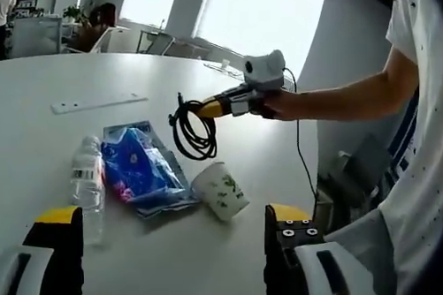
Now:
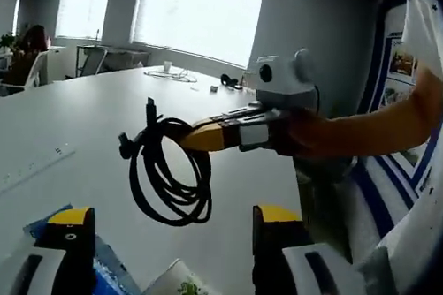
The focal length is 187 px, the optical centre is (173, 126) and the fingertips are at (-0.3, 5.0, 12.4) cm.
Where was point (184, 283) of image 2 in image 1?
[226, 175]
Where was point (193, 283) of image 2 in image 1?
[231, 179]
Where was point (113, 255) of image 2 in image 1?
[173, 157]
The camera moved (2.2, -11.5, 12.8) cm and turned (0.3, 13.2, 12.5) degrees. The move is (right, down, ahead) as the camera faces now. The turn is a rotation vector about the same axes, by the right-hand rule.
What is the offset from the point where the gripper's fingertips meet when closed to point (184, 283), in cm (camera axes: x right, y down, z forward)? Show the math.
In image 1: (226, 175)
Lens distortion: too large to triangulate
Depth ~ 15.6 cm
Right of the camera ~ 1.2 cm
Down from the camera ~ 17.8 cm
From the fingertips = (right, down, depth) - fingertips = (1.2, 17.8, 15.6) - (-0.3, 5.0, 12.4) = (1.5, 12.8, 3.2) cm
Would the fingertips close on that exact spot? no
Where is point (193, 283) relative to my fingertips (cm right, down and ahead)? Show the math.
In image 1: (231, 179)
Lens distortion: too large to triangulate
Depth ~ 16.0 cm
Right of the camera ~ 2.2 cm
Down from the camera ~ 18.3 cm
From the fingertips = (right, down, depth) - fingertips = (2.2, 18.3, 16.0) - (-0.3, 5.0, 12.4) = (2.5, 13.3, 3.6) cm
Would the fingertips close on that exact spot? no
